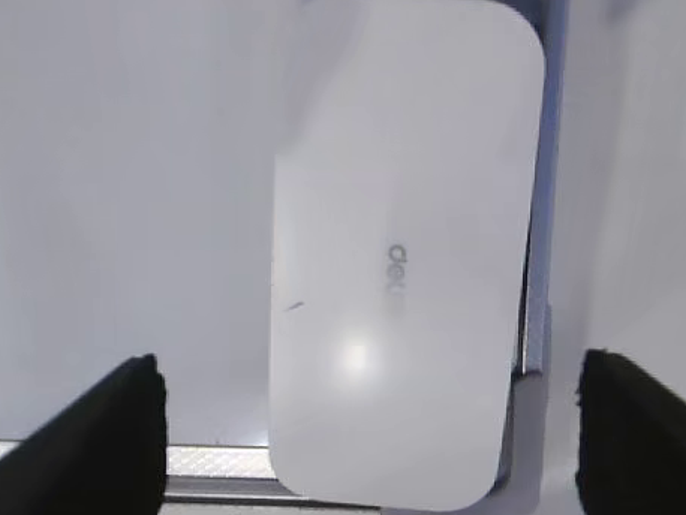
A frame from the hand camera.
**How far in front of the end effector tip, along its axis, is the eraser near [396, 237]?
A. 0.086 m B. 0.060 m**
B

